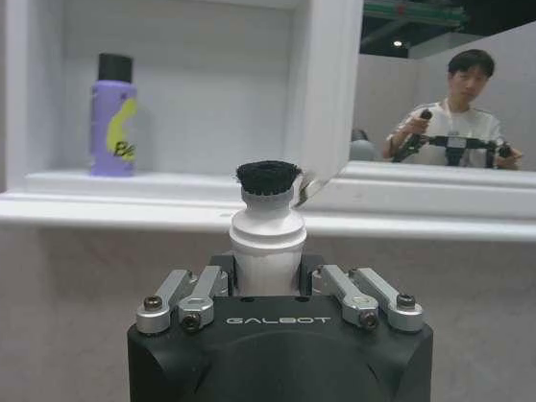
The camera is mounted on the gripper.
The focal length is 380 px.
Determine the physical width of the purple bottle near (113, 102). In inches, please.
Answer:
1.6in
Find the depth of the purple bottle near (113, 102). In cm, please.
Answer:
36.8cm
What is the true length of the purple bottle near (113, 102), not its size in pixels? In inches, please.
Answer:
4.6in
